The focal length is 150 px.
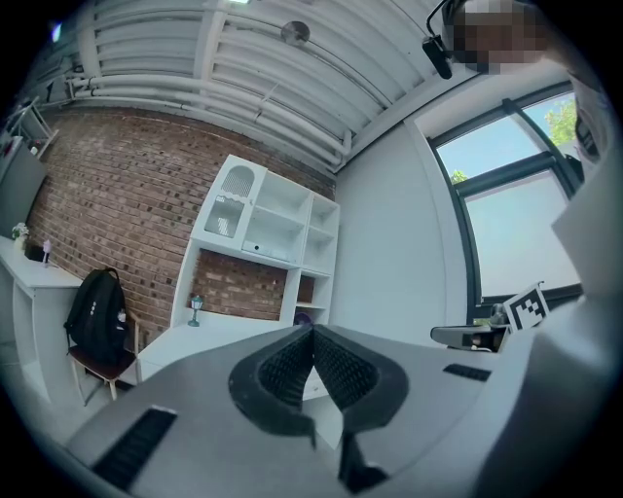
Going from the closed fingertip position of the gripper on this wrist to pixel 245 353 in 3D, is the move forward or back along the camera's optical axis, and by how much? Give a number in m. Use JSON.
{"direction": "back", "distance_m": 0.047}

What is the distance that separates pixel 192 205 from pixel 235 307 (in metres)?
0.906

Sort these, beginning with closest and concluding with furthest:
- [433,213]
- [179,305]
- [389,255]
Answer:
[179,305]
[433,213]
[389,255]

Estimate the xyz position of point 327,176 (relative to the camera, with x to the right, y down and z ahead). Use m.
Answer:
(0.216, -0.992, 1.879)

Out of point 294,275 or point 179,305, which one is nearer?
point 179,305

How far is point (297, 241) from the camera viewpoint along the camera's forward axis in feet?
3.794

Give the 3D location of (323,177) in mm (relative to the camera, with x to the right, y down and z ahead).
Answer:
(159, -952, 1833)

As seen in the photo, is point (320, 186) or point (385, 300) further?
point (320, 186)

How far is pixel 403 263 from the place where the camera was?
0.896m

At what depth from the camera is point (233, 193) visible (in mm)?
873

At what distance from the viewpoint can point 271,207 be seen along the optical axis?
4.073 ft

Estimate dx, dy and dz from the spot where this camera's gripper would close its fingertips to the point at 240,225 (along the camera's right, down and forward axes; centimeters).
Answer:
(-44.8, -20.3, 74.8)

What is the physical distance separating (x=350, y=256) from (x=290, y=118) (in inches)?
57.11

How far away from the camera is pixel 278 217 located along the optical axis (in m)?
1.054

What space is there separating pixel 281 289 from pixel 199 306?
66.9cm

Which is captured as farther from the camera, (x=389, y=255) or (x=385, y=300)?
(x=389, y=255)

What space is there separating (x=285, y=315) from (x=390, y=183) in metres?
1.384

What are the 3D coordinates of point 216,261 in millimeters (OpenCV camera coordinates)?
(-739, 94, 1029)

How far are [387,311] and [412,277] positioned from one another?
0.280m

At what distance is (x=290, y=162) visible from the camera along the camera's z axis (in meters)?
1.603

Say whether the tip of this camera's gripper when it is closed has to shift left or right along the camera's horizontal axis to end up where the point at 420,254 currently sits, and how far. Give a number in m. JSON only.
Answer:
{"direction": "right", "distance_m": 0.678}

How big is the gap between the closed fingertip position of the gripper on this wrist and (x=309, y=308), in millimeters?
1194

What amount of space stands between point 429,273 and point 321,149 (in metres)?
1.553

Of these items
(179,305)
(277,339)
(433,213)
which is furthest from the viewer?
(433,213)

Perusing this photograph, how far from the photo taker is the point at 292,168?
1595mm

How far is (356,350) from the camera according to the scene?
0.067 metres

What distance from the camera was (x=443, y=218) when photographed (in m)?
0.707
